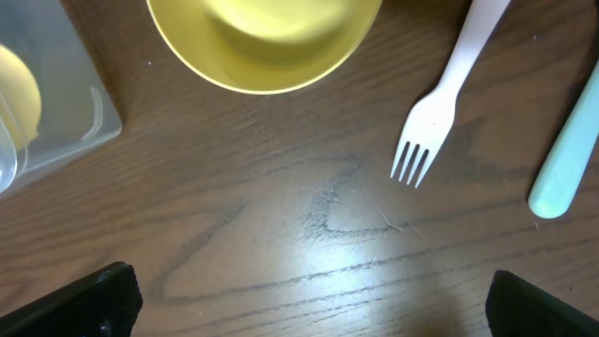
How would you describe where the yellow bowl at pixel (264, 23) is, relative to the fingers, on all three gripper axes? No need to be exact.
3 cm to the left, 6 cm up and 16 cm forward
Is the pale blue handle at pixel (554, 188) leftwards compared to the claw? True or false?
False
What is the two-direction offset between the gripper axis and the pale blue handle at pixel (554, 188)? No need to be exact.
14 cm to the right and 3 cm down
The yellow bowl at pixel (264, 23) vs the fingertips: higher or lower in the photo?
Higher
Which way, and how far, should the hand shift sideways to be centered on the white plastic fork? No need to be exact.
7 cm to the right
